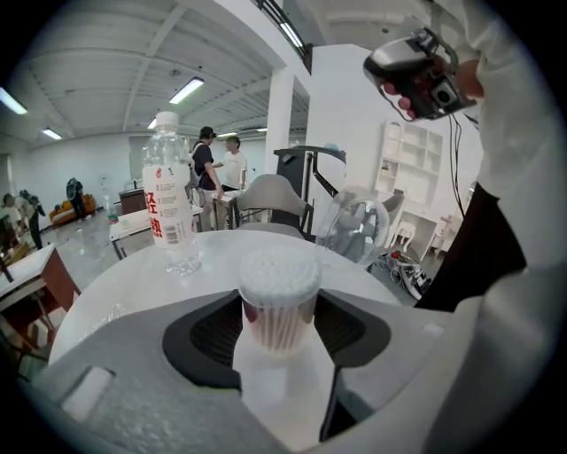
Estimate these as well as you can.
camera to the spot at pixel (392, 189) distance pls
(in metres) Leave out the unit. 1.69
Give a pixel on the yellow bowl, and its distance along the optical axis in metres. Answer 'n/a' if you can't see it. n/a
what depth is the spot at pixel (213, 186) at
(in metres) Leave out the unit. 1.59
